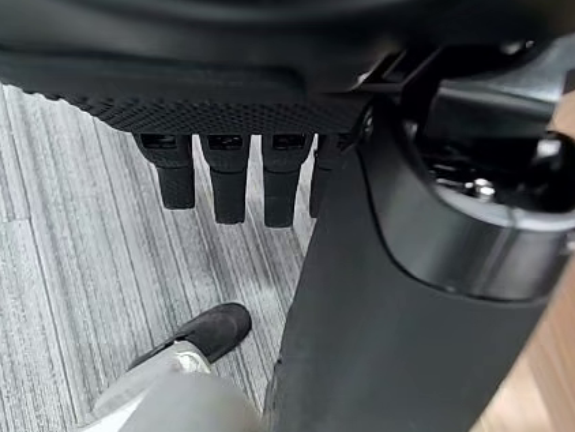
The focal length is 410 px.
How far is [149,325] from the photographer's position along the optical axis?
0.60 m

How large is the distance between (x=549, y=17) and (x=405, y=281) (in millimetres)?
40

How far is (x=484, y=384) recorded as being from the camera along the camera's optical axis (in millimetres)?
77

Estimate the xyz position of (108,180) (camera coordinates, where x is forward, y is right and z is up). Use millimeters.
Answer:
(642, -286, 56)

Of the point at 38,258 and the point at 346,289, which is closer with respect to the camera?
the point at 346,289

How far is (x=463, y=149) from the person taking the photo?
68 millimetres

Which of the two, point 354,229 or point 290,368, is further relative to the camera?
point 290,368

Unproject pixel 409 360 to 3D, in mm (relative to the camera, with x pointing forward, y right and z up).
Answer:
(75, 21, -25)

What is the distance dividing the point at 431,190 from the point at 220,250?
61.3 cm

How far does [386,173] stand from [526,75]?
0.02m

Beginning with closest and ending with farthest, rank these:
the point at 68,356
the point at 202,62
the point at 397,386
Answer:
the point at 202,62 < the point at 397,386 < the point at 68,356

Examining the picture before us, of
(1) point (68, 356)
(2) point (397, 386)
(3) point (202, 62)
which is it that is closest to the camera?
(3) point (202, 62)

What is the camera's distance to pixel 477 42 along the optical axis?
56 mm

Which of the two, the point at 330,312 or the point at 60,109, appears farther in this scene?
the point at 60,109

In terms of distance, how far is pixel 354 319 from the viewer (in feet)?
0.26

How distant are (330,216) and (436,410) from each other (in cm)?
4.1

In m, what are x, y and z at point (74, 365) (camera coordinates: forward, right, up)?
(0.568, -0.299, -0.210)

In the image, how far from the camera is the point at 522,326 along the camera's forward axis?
6.9 cm

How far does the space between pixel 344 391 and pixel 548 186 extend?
0.05 metres

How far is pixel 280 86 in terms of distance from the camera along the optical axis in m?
0.06

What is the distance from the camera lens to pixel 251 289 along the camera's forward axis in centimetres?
65.3

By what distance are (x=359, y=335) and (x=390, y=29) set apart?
52mm

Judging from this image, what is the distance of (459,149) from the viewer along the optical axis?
0.07 meters
